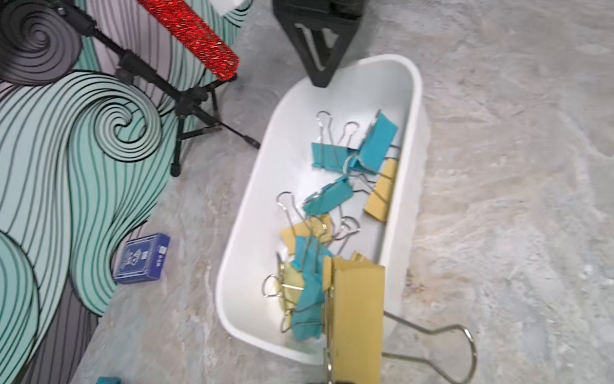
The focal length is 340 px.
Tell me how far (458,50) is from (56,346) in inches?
26.03

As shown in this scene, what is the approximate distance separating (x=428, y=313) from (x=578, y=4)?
27.6 centimetres

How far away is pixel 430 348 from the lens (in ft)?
0.797

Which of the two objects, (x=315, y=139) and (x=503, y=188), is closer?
(x=503, y=188)

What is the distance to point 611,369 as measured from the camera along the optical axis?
0.181 m

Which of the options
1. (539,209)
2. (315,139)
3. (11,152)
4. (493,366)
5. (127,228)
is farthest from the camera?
(127,228)

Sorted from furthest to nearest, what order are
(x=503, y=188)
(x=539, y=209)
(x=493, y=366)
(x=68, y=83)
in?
(x=68, y=83), (x=503, y=188), (x=539, y=209), (x=493, y=366)

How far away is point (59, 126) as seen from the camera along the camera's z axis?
52.8 cm

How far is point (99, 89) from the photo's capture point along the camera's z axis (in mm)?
561

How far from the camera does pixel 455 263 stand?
0.257 metres

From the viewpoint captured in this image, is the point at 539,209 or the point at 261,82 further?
the point at 261,82

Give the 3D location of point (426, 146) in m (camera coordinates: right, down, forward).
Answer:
(0.106, -0.037, 0.299)

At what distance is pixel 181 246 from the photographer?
1.611 feet

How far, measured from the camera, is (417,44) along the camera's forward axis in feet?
1.236

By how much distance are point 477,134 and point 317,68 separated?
0.487 ft

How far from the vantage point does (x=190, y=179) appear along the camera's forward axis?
1.822 feet

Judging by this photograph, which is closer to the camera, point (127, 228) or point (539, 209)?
point (539, 209)

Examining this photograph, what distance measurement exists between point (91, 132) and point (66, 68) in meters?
0.087

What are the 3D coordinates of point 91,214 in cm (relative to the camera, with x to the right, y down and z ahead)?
(-33.5, 3.4, 56.1)

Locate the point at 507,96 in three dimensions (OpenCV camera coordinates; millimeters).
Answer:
(172, -76, 288)

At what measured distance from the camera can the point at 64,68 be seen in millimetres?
529

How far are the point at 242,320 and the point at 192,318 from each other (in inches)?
5.74

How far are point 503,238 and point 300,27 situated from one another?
214 millimetres
